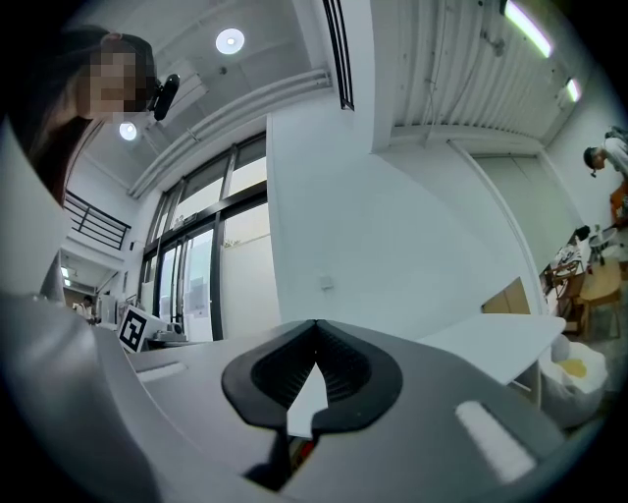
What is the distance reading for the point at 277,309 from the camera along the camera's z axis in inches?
51.94

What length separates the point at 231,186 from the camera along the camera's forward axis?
2.238 m

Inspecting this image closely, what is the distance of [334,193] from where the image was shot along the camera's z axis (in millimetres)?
1270

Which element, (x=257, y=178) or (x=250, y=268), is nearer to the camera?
(x=250, y=268)

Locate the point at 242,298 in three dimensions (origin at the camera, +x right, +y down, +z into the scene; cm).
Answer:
(-77.3, 53.6, 144.6)

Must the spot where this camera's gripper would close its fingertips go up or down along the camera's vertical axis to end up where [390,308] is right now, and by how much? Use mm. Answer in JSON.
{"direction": "down", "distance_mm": 345}

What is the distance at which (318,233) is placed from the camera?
3.802ft

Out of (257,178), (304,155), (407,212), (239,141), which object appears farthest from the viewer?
(239,141)

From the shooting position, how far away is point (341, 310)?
3.041ft

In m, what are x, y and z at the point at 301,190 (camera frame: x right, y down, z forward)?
(-0.129, -0.556, 1.359)

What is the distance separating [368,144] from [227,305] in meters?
2.339

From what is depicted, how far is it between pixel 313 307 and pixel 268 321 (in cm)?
62.6

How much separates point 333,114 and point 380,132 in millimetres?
1267

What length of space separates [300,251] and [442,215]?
3.997 ft

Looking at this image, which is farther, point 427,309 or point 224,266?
point 224,266

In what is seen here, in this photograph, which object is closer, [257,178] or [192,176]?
[257,178]

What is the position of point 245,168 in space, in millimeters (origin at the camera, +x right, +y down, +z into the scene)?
(-1256, -1441, 2349)

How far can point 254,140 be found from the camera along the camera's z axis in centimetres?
282.7

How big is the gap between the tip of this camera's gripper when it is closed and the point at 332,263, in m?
0.956

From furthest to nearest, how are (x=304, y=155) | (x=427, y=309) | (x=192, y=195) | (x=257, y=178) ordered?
1. (x=192, y=195)
2. (x=257, y=178)
3. (x=304, y=155)
4. (x=427, y=309)

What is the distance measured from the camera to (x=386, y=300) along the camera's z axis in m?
0.891

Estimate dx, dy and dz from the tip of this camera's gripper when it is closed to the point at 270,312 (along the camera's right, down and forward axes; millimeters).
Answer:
(-425, 571, 1219)

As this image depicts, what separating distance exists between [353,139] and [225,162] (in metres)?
2.779

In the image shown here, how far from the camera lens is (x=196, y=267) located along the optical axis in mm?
1703

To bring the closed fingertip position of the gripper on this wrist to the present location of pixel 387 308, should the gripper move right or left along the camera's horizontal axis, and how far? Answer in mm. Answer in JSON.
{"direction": "right", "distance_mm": 476}

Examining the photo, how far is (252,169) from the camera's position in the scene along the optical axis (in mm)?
2272

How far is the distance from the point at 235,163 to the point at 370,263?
318.3 centimetres
